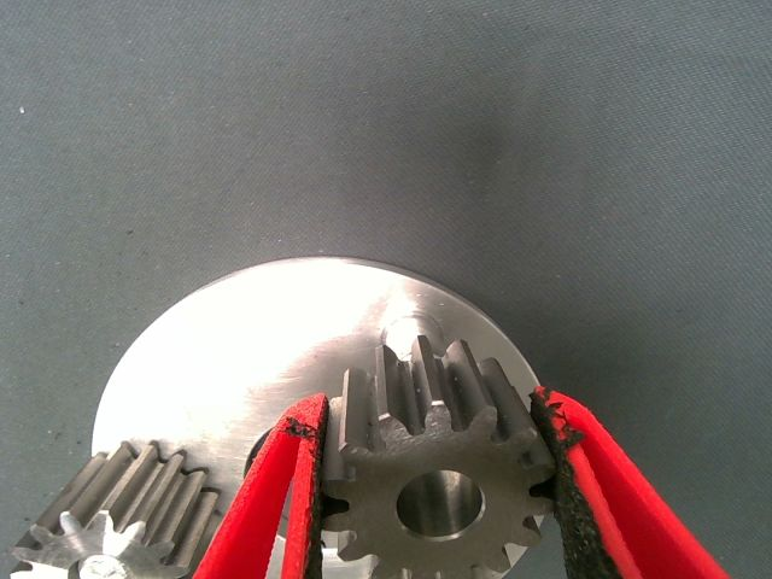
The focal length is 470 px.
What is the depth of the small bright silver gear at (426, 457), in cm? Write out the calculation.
Physical span ≈ 3.8 cm
Opposite edges: (325, 457), (550, 457)
Span in the image = 550 − 325 = 225 px
Depth = focal length × physical span / span in the image = 470 × 3.8 / 225 = 7.9 cm
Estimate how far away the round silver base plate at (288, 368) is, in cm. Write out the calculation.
Physical span ≈ 11.6 cm
Opposite edges: (93, 442), (466, 302)
Span in the image = √((466 − 93)² + (442 − 302)²) = 398 px
Depth = focal length × physical span / span in the image = 470 × 11.6 / 398 = 13.7 cm
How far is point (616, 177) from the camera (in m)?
0.126
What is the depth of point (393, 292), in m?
0.127
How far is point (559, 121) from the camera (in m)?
0.121
